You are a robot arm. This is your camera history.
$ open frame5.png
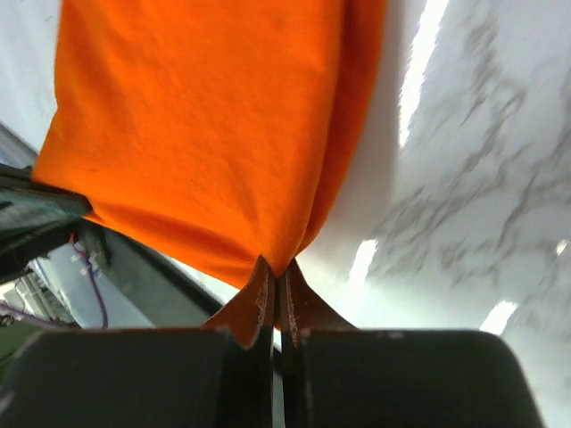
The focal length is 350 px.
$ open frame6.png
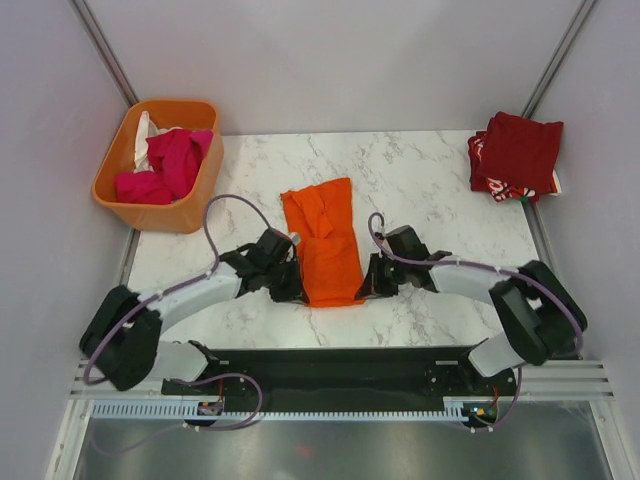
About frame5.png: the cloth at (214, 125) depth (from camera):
143 millimeters
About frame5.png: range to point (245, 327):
75 millimeters
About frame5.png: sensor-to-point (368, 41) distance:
108 millimeters
